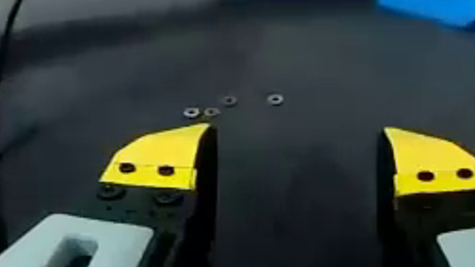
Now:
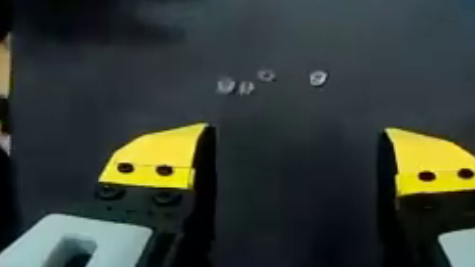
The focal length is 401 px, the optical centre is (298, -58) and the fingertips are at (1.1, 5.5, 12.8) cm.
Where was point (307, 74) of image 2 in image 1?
[265, 96]
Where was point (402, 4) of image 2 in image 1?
[349, 32]
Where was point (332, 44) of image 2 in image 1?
[286, 70]
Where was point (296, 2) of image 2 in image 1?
[250, 37]
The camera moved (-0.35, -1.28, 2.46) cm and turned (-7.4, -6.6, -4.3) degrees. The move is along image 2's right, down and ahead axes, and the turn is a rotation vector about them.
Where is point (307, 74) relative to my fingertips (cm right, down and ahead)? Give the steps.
Match in image 1: (265, 96)
Lens distortion: too large to triangulate
Depth ~ 23.7 cm
Right of the camera ~ 0.5 cm
Down from the camera ~ 8.1 cm
From the fingertips = (right, down, depth) - fingertips = (0.5, 8.1, 23.7) - (1.1, 5.5, 12.8) = (-0.6, 2.6, 10.9) cm
Would closing now pinch that exact spot? no
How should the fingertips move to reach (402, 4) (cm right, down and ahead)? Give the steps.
Match in image 1: (349, 32)
Lens distortion: small
Corrected for the turn = (349, 32) rotated by (7.4, 6.6, 4.3) degrees = (390, -15)
Parallax in y = -15 - 4 = -19 px
Pixels from centre = -15 - (-58) = 43 px
Depth = (focal length * move down - pixels from centre * move ahead) / parallax = (401 * (-1.28) - 43 * 2.46) / (-19) = (-513.28 - 105.78) / (-19) = -619.06 / (-19) = 32.6 cm
Right of the camera ~ 8.7 cm
Down from the camera ~ 5.3 cm
From the fingertips = (right, down, depth) - fingertips = (8.7, 5.3, 32.6) - (1.1, 5.5, 12.8) = (7.6, -0.2, 19.8) cm
Would closing now pinch that exact spot? no
